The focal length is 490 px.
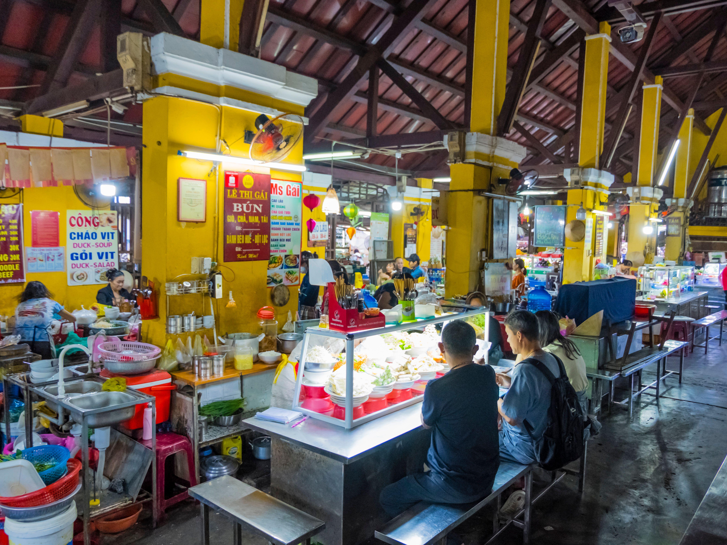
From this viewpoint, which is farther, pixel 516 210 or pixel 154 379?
pixel 516 210

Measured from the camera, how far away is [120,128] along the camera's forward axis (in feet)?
28.1

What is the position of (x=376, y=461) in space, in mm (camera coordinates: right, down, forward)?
(94, 1343, 3495)

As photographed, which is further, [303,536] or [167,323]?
[167,323]

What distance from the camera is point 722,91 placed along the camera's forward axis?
1958cm

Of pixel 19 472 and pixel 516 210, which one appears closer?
pixel 19 472

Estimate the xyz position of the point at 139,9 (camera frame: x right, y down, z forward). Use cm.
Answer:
(-329, -387, 734)

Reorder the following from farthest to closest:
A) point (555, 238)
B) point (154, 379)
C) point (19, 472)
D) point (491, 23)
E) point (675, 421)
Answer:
point (555, 238), point (491, 23), point (675, 421), point (154, 379), point (19, 472)

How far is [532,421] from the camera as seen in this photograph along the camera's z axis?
355 centimetres

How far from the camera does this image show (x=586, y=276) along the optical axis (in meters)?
11.0

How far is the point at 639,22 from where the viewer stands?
928 centimetres

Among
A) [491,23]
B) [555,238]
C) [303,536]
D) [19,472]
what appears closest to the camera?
[303,536]

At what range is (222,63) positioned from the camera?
4801 millimetres

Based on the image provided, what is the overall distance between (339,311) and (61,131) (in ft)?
23.2

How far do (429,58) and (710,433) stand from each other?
906 centimetres

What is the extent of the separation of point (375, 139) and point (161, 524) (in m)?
7.30

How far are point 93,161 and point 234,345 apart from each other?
2.49 m

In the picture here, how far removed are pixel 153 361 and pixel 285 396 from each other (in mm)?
1493

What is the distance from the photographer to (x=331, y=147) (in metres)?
11.1

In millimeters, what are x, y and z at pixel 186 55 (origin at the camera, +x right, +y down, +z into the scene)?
(-1624, -1990, 4564)

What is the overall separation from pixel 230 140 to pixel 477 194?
3815 millimetres

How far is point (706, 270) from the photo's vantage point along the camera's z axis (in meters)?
13.0

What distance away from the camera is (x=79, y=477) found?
3598 mm
